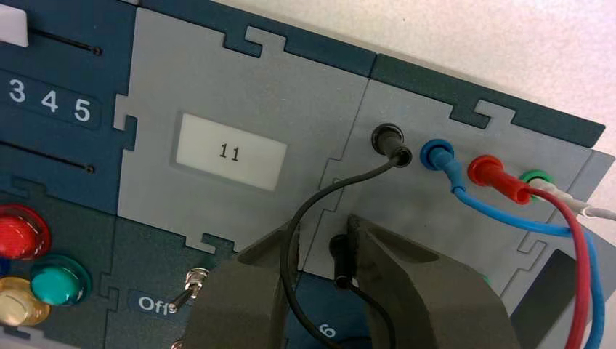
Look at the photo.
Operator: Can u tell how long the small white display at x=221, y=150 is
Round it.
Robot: 5 centimetres
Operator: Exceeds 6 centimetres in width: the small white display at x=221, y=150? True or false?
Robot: false
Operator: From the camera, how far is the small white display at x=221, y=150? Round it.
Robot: 14 centimetres
